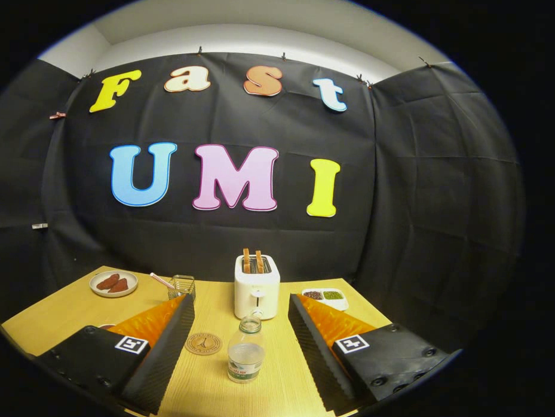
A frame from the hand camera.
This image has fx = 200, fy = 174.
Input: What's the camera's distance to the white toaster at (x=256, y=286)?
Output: In camera coordinates, the white toaster at (x=256, y=286) has a depth of 43.2 centimetres.
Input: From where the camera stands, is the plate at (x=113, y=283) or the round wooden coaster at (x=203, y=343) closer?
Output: Measured from the camera, the closer of the plate at (x=113, y=283) and the round wooden coaster at (x=203, y=343) is the round wooden coaster.
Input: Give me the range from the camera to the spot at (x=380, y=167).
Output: The spot at (x=380, y=167) appears at a camera distance of 90.8 centimetres.
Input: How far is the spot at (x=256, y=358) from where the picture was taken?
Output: The spot at (x=256, y=358) is at a depth of 20.7 centimetres.
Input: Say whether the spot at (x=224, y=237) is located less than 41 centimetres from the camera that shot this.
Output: nope
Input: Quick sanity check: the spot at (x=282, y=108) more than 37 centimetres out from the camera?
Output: yep
